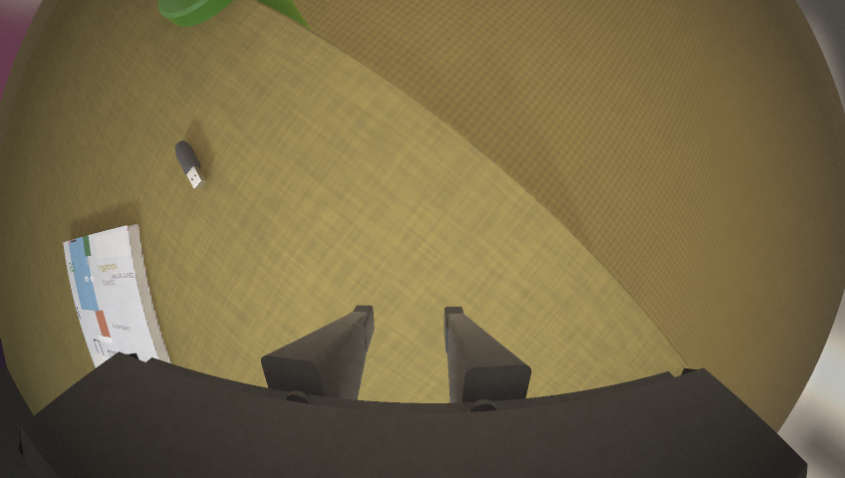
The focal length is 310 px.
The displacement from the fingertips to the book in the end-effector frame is 0.249 m left, 0.025 m down and 0.036 m forward.
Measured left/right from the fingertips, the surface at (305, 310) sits 0.066 m left.
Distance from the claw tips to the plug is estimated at 0.163 m.
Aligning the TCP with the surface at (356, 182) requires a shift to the left.
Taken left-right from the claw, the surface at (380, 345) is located 0.021 m left.
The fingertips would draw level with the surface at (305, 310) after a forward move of 0.054 m.
